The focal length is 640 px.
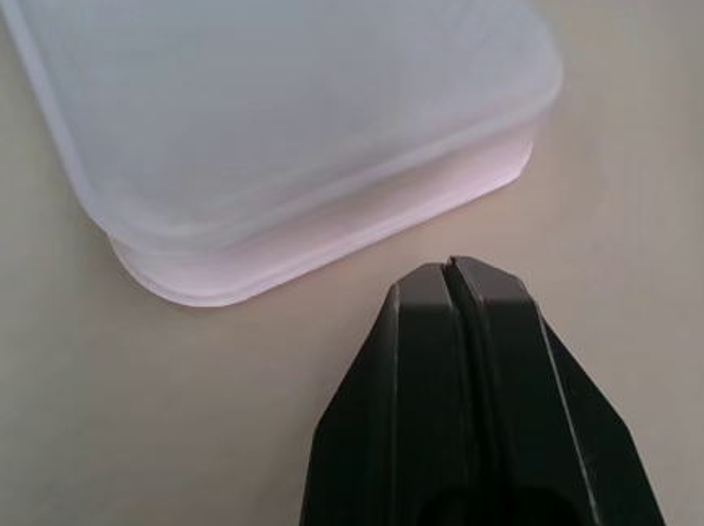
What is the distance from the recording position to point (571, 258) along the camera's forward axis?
110 millimetres

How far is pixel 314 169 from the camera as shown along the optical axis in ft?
0.30

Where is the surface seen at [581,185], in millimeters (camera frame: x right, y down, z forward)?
(43, -14, 117)

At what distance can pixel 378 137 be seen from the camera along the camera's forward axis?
0.310 ft

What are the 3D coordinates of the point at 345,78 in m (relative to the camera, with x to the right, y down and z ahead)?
(-0.001, -0.028, 0.098)

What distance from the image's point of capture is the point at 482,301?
0.239 ft

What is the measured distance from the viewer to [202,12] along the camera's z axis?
0.341 ft

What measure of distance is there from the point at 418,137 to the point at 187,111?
3.4cm

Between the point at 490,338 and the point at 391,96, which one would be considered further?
the point at 391,96

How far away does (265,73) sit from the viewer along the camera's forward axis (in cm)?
9.8

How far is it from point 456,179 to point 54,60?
66mm

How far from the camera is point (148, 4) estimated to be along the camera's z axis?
0.10 meters

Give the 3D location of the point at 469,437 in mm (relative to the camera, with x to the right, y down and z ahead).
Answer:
(11, 17, 61)

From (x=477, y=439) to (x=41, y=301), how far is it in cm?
7.4

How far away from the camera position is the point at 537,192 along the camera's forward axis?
0.379ft

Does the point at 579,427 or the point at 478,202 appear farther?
the point at 478,202

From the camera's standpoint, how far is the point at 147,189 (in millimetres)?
90

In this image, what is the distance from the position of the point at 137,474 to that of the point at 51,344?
2.5 centimetres

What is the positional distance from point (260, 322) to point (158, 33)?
48mm
